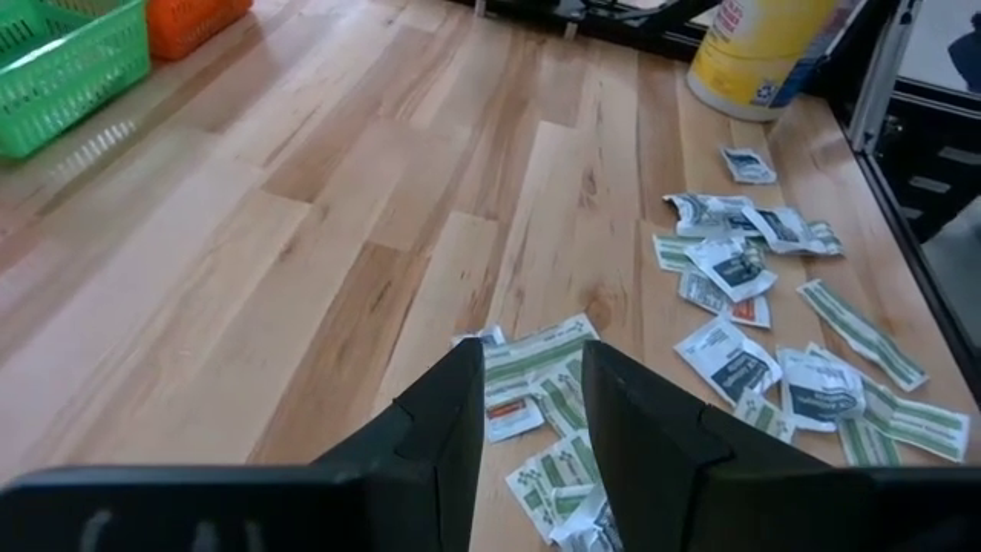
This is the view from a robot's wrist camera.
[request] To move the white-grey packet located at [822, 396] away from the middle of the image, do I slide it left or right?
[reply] right
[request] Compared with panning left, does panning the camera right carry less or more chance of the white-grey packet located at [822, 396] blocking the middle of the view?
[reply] more
